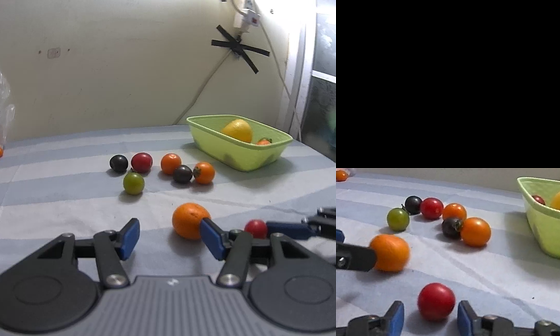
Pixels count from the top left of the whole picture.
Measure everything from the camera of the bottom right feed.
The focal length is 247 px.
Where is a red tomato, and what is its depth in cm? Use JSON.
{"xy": [436, 301], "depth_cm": 14.5}
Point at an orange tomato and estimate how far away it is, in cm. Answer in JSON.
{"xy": [341, 175], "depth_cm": 55.4}
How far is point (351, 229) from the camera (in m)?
0.30
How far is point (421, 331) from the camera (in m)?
0.15
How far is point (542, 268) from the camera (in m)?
0.21
